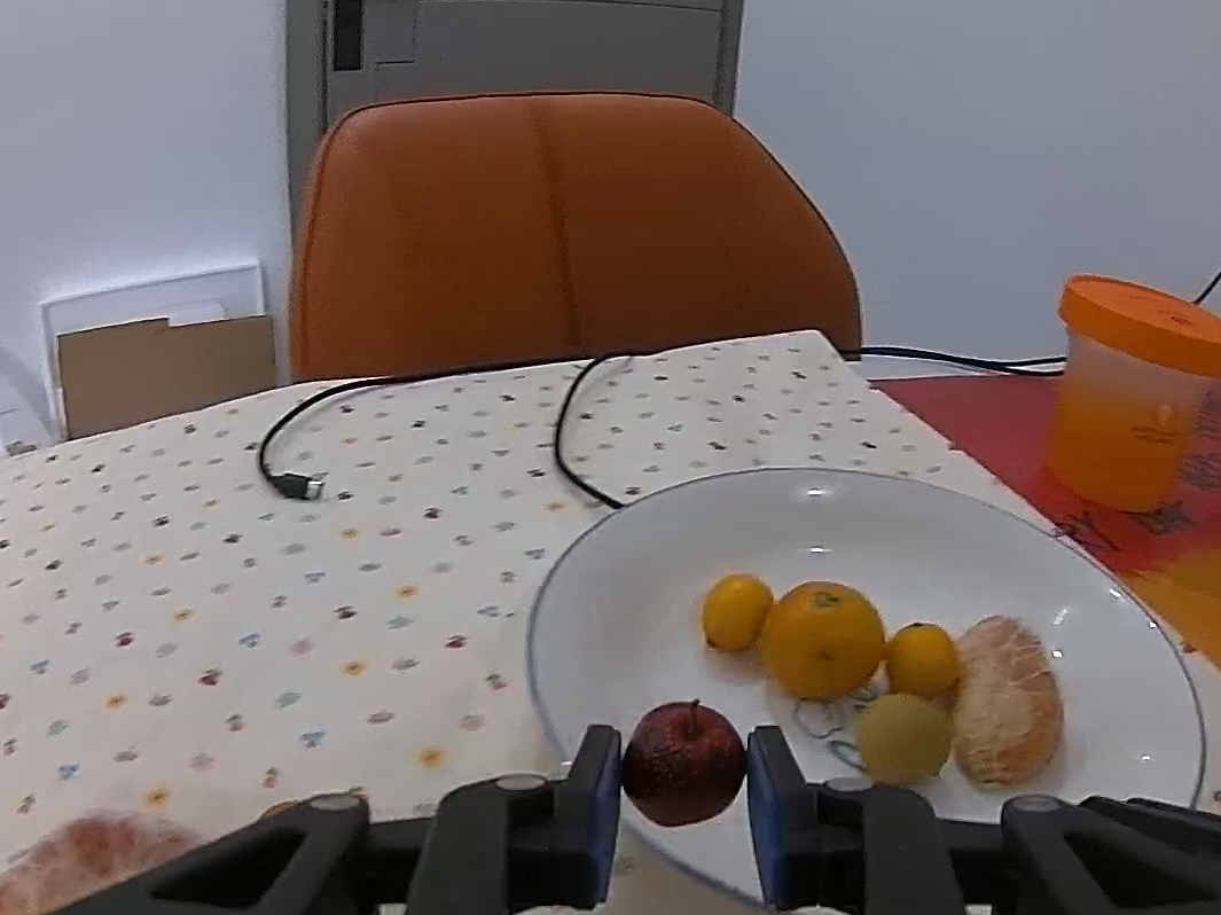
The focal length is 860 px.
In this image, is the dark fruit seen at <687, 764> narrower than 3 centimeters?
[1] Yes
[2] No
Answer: 1
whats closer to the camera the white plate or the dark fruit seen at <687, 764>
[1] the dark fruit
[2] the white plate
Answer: 1
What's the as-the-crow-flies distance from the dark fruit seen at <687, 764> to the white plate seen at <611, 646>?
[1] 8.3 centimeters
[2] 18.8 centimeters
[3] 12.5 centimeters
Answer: 3
